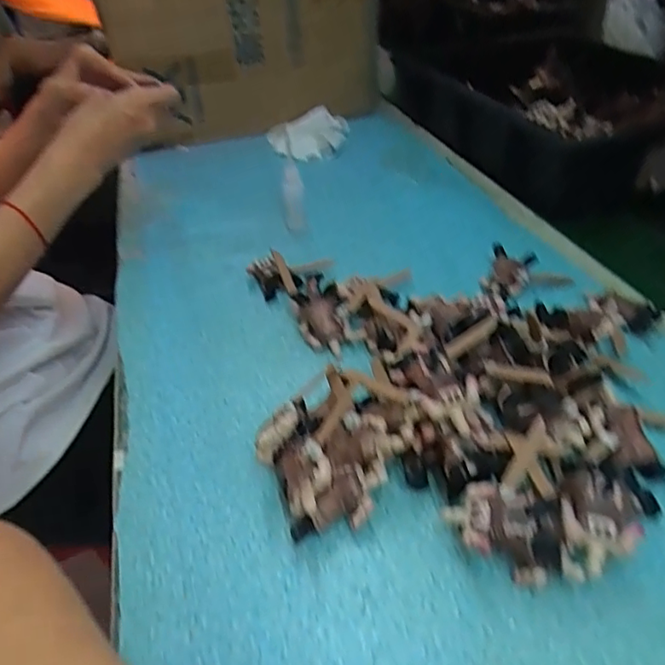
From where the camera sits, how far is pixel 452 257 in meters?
0.71

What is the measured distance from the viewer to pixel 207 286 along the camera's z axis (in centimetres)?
55.6

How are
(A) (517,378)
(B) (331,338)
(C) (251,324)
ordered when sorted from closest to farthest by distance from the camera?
(A) (517,378) < (B) (331,338) < (C) (251,324)

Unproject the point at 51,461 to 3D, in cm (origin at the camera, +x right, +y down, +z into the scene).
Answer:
(-27.7, 12.7, 56.1)

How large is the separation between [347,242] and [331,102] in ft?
1.32

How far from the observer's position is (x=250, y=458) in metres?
0.38

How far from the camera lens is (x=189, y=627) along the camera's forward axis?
0.29 meters

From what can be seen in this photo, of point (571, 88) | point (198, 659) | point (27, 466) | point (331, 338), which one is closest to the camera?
point (198, 659)

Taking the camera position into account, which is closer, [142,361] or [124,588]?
[124,588]

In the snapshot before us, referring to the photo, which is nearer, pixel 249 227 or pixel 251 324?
pixel 251 324

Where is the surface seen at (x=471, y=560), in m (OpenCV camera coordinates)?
(0.075, 0.124, 0.309)

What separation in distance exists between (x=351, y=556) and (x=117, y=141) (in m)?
0.45

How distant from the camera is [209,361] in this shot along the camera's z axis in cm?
46.4

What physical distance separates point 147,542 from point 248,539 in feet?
0.19

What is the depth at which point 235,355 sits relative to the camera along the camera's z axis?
46.7 centimetres

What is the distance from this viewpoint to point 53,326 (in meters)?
0.64

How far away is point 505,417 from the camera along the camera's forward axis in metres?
0.35

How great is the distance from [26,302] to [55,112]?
210 millimetres

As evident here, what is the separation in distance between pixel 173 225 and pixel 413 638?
505mm

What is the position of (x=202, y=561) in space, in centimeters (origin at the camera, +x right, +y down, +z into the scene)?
(-7.3, 12.9, 32.1)

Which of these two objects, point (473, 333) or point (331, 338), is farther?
point (331, 338)

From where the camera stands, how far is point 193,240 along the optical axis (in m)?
0.62

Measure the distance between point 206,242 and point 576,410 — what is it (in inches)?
16.24
